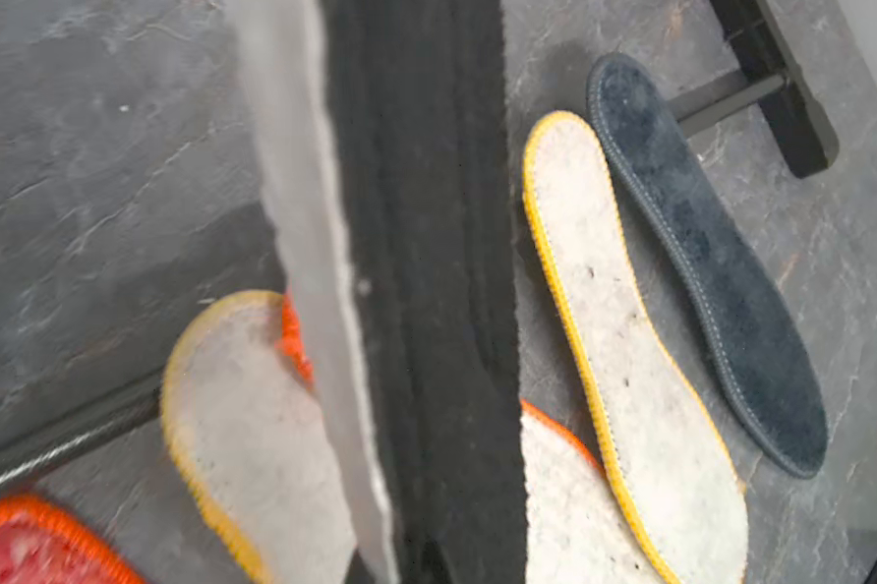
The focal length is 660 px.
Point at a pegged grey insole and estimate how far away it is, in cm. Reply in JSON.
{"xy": [757, 352], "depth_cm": 37.0}
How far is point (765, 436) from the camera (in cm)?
36.5
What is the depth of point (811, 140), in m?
0.45
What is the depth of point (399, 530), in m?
0.07
